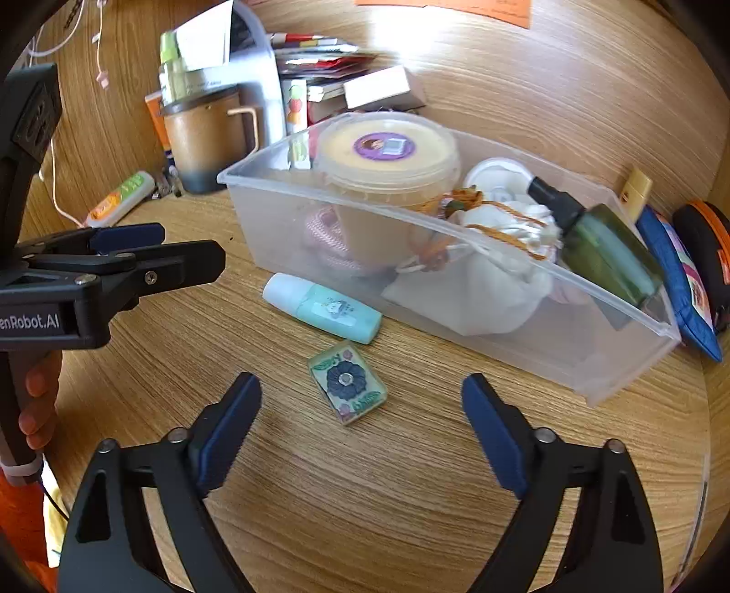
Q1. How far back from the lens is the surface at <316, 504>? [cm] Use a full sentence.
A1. The camera is separated from the surface at <316, 504> by 9.2 centimetres.

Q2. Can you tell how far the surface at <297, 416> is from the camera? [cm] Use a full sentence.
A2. From the viewpoint of this photo, the surface at <297, 416> is 11.8 centimetres away.

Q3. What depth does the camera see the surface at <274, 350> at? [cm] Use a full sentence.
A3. The camera sees the surface at <274, 350> at a depth of 14.0 centimetres.

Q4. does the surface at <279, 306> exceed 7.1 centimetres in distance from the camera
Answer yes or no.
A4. Yes.

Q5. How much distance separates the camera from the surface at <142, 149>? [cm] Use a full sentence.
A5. The z-distance from the camera to the surface at <142, 149> is 24.9 centimetres.

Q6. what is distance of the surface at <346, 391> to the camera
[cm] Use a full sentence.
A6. The distance between the lens and the surface at <346, 391> is 11.5 centimetres.

